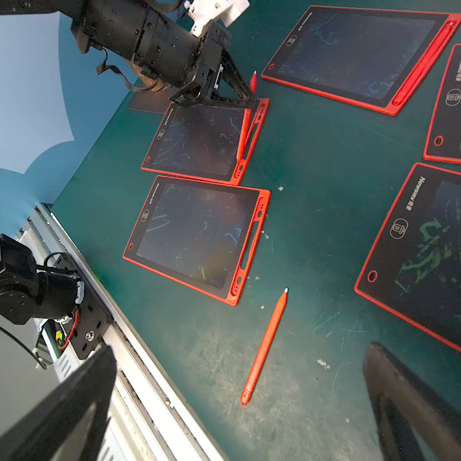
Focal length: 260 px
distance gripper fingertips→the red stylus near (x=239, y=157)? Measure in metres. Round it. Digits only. 0.33
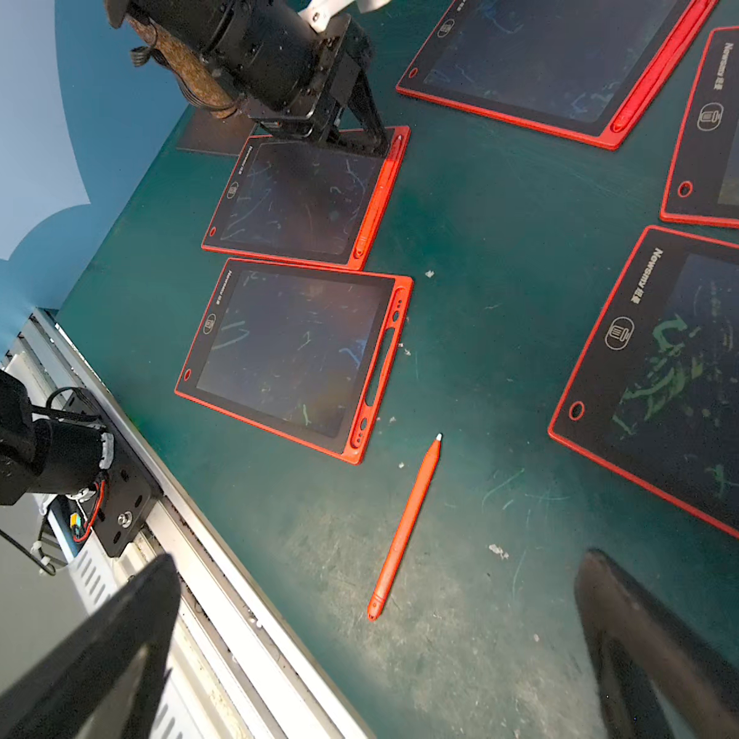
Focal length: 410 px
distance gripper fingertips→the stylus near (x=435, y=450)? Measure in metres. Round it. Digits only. 0.20
